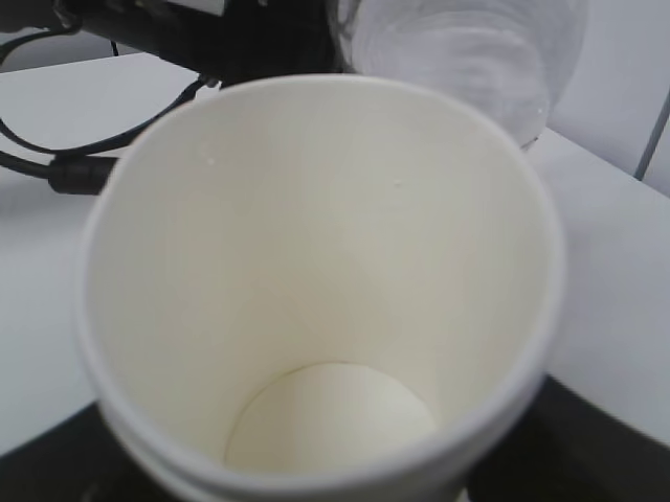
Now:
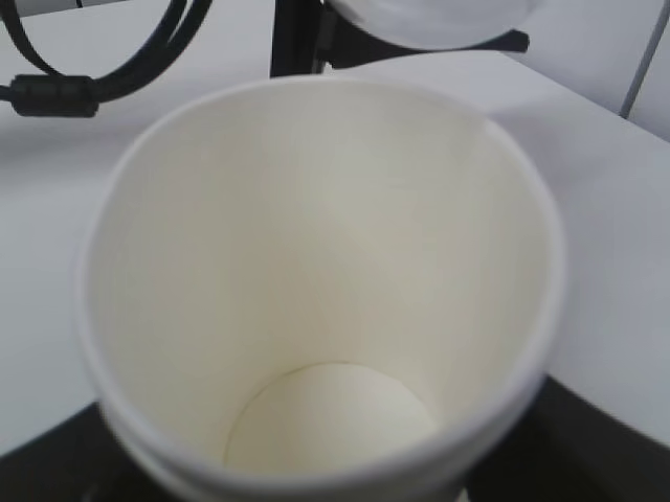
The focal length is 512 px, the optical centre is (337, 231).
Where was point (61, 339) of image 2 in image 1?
[75, 390]
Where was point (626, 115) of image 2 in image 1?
[640, 178]
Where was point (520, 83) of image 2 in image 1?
[535, 143]
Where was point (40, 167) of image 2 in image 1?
[66, 214]
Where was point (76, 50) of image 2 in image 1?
[107, 98]
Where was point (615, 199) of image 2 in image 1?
[628, 266]
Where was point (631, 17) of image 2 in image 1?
[644, 85]
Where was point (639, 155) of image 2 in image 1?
[652, 221]
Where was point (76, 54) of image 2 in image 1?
[107, 102]
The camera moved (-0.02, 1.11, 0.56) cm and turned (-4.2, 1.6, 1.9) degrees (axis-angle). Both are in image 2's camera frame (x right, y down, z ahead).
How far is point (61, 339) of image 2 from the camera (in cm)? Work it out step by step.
Match in image 1: (75, 390)
Lens distortion: small
Corrected for the turn = (75, 390) rotated by (4.2, -1.6, -1.9) degrees = (67, 360)
Disparity in y = 360 - 339 = 21 px
Pixels from centre = 360 - 231 = 129 px
Depth = (focal length × move down - pixels from centre × move ahead) / disparity = (512 × 1.11 - 129 × 0.56) / 21 = (568.32 - 72.24) / 21 = 496.08 / 21 = 23.6 cm
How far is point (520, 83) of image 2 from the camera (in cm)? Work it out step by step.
Match in image 1: (535, 143)
Lens distortion: small
Corrected for the turn = (535, 143) rotated by (4.2, -1.6, -1.9) degrees = (518, 99)
Disparity in y = 99 - 83 = 16 px
Pixels from centre = 99 - 231 = -132 px
Depth = (focal length × move down - pixels from centre × move ahead) / disparity = (512 × 1.11 - (-132) × 0.56) / 16 = (568.32 - (-73.92)) / 16 = 642.24 / 16 = 40.1 cm
